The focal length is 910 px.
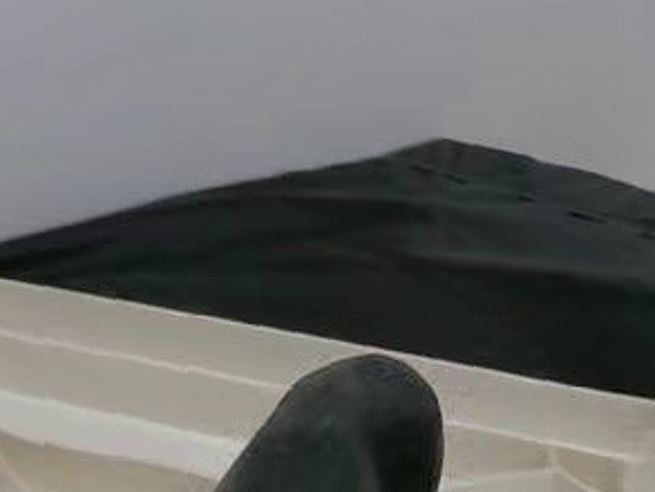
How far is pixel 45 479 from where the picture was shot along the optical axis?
1.265ft

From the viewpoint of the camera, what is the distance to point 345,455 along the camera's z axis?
2.99 inches

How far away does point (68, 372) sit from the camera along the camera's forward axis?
42.9 cm

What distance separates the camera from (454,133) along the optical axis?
0.865 m

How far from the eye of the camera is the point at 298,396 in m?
0.088

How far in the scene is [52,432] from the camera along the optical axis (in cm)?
40.2

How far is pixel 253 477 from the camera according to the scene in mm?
72

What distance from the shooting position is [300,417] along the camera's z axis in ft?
0.270
